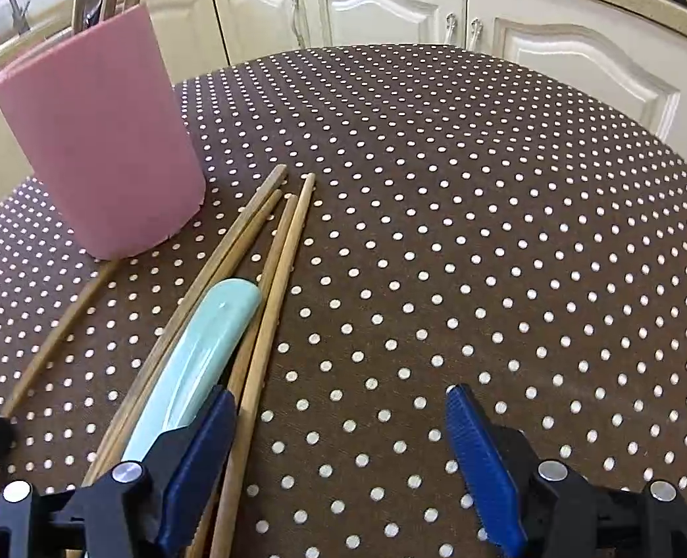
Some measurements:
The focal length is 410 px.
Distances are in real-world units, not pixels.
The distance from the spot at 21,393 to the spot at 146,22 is 6in.
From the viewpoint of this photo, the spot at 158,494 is 3in away.
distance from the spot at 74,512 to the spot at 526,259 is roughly 7in
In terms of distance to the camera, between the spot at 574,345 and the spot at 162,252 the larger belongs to the spot at 162,252.
